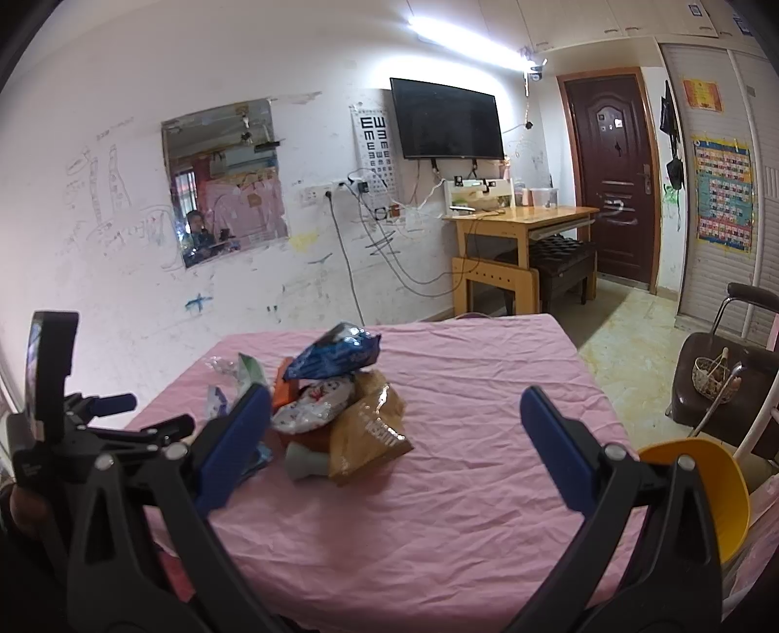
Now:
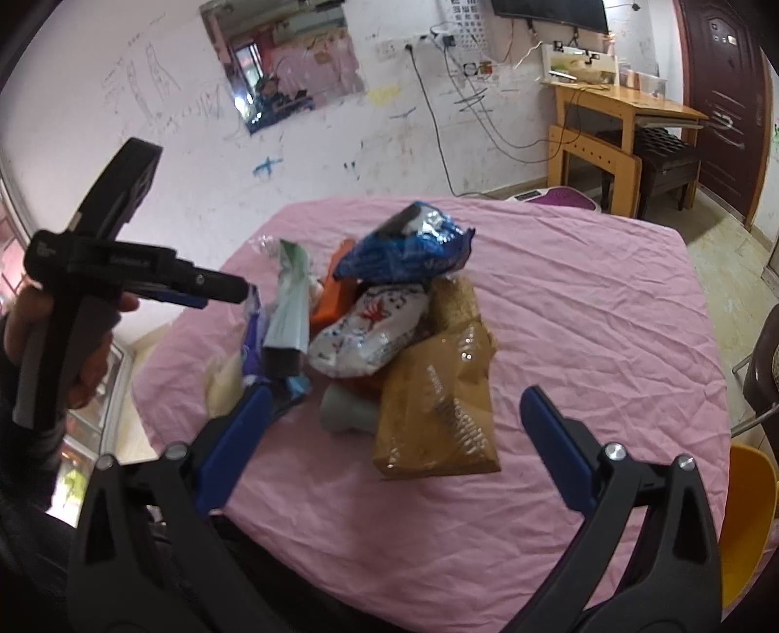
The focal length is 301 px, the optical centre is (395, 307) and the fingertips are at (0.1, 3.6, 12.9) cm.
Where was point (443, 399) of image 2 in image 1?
[371, 422]
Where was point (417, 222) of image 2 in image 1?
[343, 334]
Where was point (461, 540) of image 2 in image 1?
[408, 533]
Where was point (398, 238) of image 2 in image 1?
[330, 345]
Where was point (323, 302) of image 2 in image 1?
[276, 395]
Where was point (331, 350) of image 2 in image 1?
[290, 419]
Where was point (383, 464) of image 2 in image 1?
[338, 476]
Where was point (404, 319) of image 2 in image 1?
[339, 395]
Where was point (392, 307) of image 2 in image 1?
[330, 388]
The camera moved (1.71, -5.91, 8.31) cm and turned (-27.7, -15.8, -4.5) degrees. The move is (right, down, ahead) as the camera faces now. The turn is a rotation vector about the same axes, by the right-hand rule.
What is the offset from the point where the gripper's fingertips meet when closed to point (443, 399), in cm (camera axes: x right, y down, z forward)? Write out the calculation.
Same point in image 1: (371, 422)
Lens distortion: small
Corrected for the turn = (371, 422) rotated by (27.7, 15.8, 4.5) degrees = (452, 272)
Parallax in y = 272 - 399 = -127 px
Pixels from centre = 272 - 307 = -35 px
Depth = (focal length * move down - pixels from centre * move ahead) / parallax = (301 * (-5.91) - (-35) * 8.31) / (-127) = (-1778.91 - (-290.85)) / (-127) = -1488.06 / (-127) = 11.7 cm
Right of the camera ~ 2.0 cm
Down from the camera ~ 3.7 cm
From the fingertips = (right, down, depth) - fingertips = (2.0, 3.7, 11.7) - (0.1, 3.6, 12.9) = (1.9, 0.1, -1.2) cm
Between the fingers? yes
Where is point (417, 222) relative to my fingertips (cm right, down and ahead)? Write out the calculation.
Same point in image 1: (343, 334)
Lens distortion: too large to triangulate
Estimated depth ~ 18.2 cm
Right of the camera ~ 1.4 cm
Down from the camera ~ -5.3 cm
From the fingertips = (right, down, depth) - fingertips = (1.4, -5.3, 18.2) - (0.1, 3.6, 12.9) = (1.3, -8.9, 5.3) cm
Between the fingers? no
